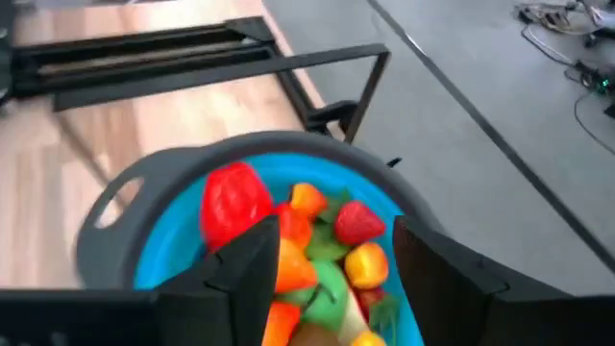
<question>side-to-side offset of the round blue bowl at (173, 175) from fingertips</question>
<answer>left 0.10 meters</answer>
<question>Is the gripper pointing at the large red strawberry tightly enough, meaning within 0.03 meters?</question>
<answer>no</answer>
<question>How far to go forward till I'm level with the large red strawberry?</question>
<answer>roughly 0.09 meters</answer>
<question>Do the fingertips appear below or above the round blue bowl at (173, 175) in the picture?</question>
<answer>below</answer>
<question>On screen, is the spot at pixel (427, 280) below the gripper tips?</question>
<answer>yes</answer>
